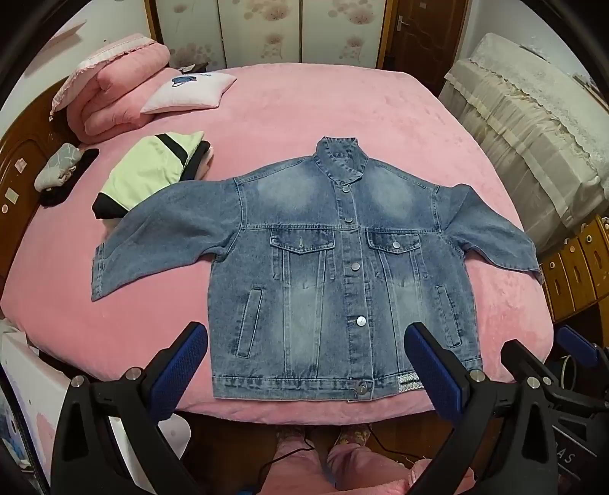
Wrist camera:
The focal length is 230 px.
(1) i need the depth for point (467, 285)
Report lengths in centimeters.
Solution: 40.5 centimeters
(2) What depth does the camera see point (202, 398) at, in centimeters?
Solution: 32.8 centimeters
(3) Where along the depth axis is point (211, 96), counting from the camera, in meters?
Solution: 0.794 meters
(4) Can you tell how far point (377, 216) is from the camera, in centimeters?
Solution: 49.5 centimeters
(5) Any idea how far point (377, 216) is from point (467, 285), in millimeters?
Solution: 253 millimeters
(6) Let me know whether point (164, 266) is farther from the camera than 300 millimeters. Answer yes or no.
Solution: yes
